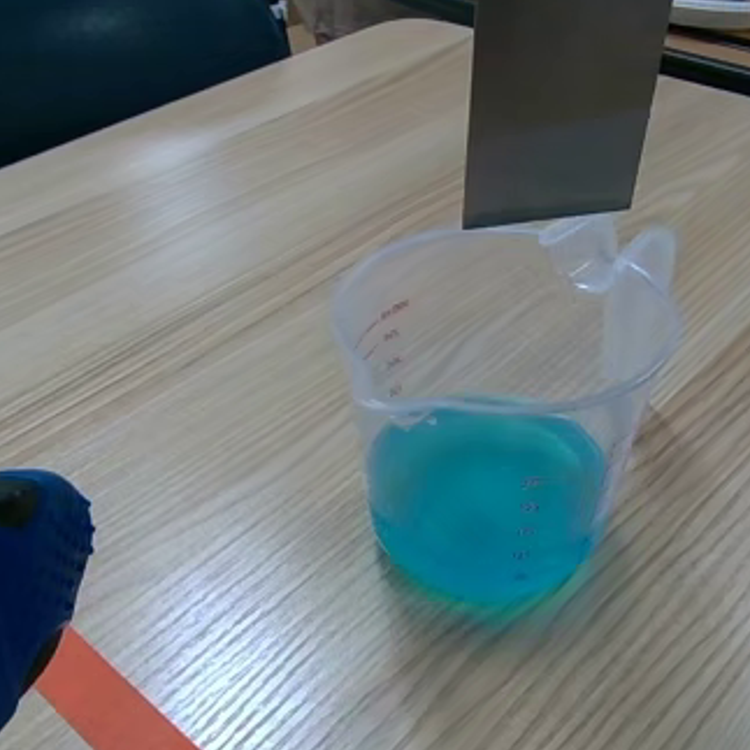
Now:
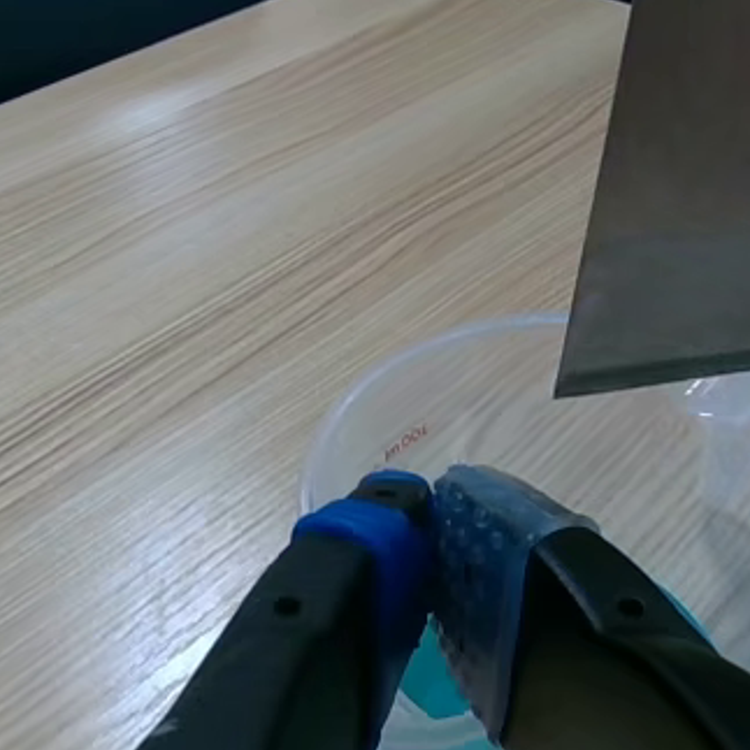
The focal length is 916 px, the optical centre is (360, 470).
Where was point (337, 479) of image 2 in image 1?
[353, 314]
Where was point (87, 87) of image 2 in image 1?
[147, 125]
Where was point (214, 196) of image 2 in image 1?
[253, 200]
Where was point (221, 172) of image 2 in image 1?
[258, 184]
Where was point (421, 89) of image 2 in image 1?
[414, 122]
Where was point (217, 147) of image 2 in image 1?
[254, 166]
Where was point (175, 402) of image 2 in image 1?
[231, 335]
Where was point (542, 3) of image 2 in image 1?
hidden
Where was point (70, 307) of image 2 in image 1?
[148, 276]
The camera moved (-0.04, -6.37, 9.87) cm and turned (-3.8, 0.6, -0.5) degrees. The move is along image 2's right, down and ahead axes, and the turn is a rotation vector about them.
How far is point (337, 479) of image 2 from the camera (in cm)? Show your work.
Match in image 1: (353, 314)
Lens distortion: small
Without the rotation = (353, 314) rotated by (3.8, -0.6, 0.5) degrees = (345, 251)
Disparity in y = 251 - 479 = -228 px
Pixels from centre = 251 - 470 = -219 px
Depth = (focal length * move down - pixels from centre * move ahead) / disparity = (916 * (-6.37) - (-219) * 9.87) / (-228) = (-5834.92 - (-2161.53)) / (-228) = -3673.39 / (-228) = 16.1 cm
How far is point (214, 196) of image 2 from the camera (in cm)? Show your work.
Match in image 1: (253, 200)
Lens distortion: small
Without the rotation = (253, 200) rotated by (3.8, -0.6, 0.5) degrees = (243, 131)
Disparity in y = 131 - 196 = -65 px
Pixels from centre = 131 - 470 = -339 px
Depth = (focal length * move down - pixels from centre * move ahead) / disparity = (916 * (-6.37) - (-339) * 9.87) / (-65) = (-5834.92 - (-3345.93)) / (-65) = -2488.99 / (-65) = 38.3 cm
